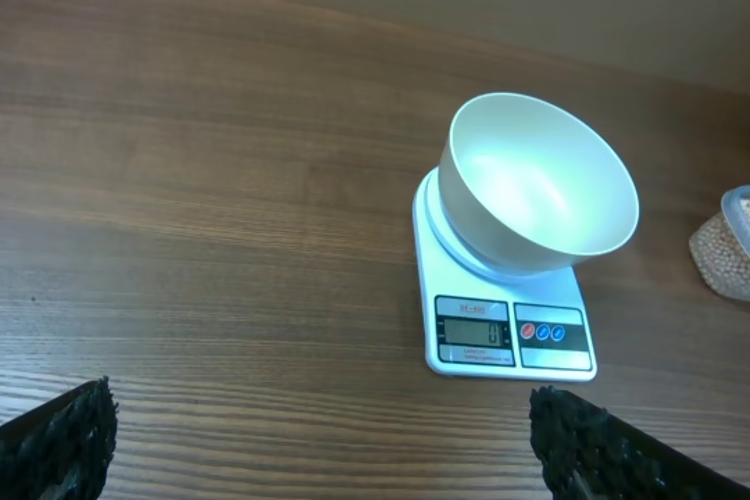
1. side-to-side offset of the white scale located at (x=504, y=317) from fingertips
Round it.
14 cm right
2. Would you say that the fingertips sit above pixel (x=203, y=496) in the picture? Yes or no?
yes
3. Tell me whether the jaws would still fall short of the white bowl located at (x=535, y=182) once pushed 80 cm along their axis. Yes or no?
no
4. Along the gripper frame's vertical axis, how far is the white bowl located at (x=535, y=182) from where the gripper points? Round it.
6 cm down
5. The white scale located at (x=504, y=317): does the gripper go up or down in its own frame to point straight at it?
down
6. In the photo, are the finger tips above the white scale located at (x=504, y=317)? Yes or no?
no
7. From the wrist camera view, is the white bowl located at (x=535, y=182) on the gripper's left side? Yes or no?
no
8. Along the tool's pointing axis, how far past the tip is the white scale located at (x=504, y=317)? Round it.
24 cm
